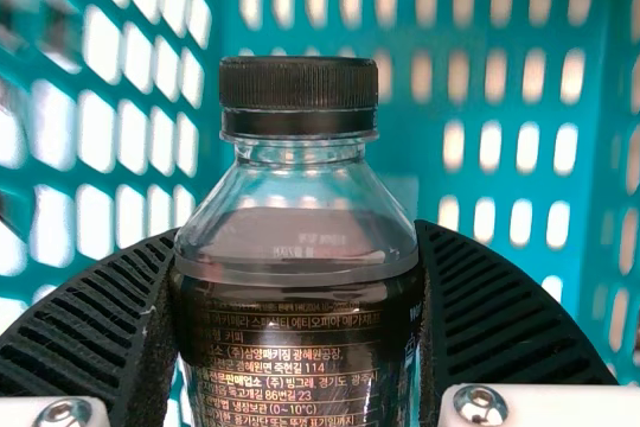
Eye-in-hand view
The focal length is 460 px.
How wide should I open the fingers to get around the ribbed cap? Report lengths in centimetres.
1.1cm
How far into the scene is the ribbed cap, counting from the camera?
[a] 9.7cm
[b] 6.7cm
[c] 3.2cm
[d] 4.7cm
[a]
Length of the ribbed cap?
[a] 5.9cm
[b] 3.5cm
[b]
